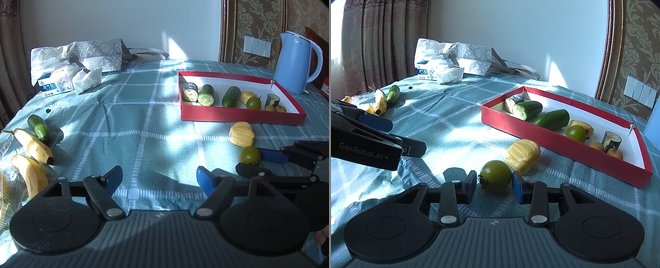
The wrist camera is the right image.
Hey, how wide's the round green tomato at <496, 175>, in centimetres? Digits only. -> 2.9
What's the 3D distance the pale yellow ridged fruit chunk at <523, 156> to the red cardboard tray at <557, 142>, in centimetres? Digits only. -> 6.4
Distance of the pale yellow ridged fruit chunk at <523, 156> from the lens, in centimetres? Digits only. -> 18.2
